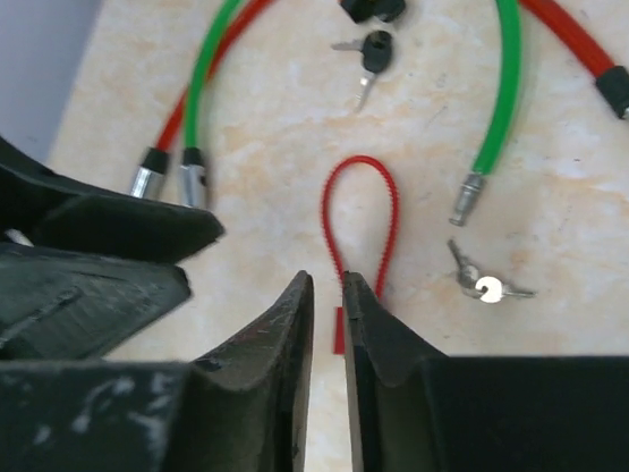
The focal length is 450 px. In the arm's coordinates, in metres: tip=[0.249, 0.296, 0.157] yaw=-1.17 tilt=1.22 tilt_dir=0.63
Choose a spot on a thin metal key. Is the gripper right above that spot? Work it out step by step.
Thin metal key: at (376, 45)
Going straight down, the gripper lands at: (457, 310)
Gap right in the image ≈ -0.041 m
Gap up in the image ≈ 0.191 m
Image right, in the arm's axes = (cos(yaw), sin(yaw)) = (cos(-1.17), sin(-1.17)) = (0.390, -0.921)
Image up, in the arm's axes = (-sin(yaw), cos(yaw)) = (0.921, 0.390)
Move = gap right · image right + gap up · image up = -0.041 · (0.390, -0.921) + 0.191 · (0.921, 0.390) = (0.160, 0.112) m
Goal = tip + move = (0.249, 0.296) + (0.160, 0.112) = (0.409, 0.408) m
Distance to move = √(0.160² + 0.112²) = 0.195 m
Lined up (within 0.02 m)? 0.195 ≥ 0.02, so no
